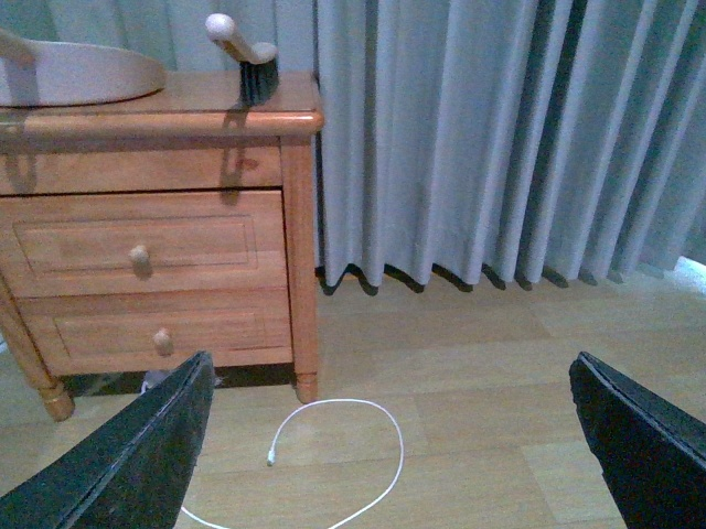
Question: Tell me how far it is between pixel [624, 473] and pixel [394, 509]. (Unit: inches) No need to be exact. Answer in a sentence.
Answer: That's roughly 25in.

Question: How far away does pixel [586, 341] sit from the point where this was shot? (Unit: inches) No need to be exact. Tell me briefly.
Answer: Roughly 38in from the viewpoint.

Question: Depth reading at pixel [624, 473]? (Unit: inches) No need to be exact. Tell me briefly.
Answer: 3in from the camera.

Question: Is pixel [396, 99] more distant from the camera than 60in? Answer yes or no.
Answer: No

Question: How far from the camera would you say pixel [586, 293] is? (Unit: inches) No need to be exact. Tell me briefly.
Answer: Roughly 44in.

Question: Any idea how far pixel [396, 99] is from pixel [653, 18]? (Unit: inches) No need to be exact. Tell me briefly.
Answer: Around 19in.

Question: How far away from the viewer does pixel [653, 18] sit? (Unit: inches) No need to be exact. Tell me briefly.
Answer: Looks like 32in.

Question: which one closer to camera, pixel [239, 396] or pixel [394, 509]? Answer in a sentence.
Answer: Pixel [394, 509] is nearer the lens.

